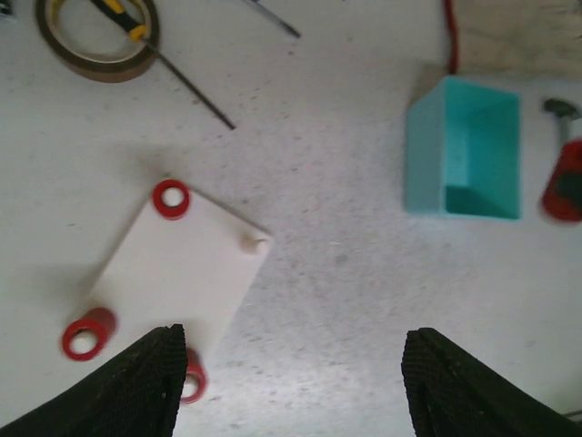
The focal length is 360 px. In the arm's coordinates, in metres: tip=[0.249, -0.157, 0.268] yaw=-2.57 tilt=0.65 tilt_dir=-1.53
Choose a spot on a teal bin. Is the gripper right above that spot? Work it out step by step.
Teal bin: at (464, 125)
Going straight down, the gripper lands at: (205, 286)
Gap right in the picture ~ 0.313 m
Gap up in the picture ~ 0.190 m
Picture right, in the arm's axes = (cos(yaw), sin(yaw)) = (cos(-2.57), sin(-2.57)) = (-0.841, -0.541)
Picture up, in the arm's axes = (-sin(yaw), cos(yaw)) = (0.541, -0.841)
Move = gap right * picture right + gap up * picture up = 0.313 * (-0.841, -0.541) + 0.190 * (0.541, -0.841) = (-0.160, -0.329) m
Target = tip + move = (0.249, -0.157) + (-0.160, -0.329) = (0.089, -0.486) m
Distance to move = sqrt((-0.160)**2 + (-0.329)**2) = 0.366 m
Lined up (within 0.02 m)? 0.366 >= 0.02, so no
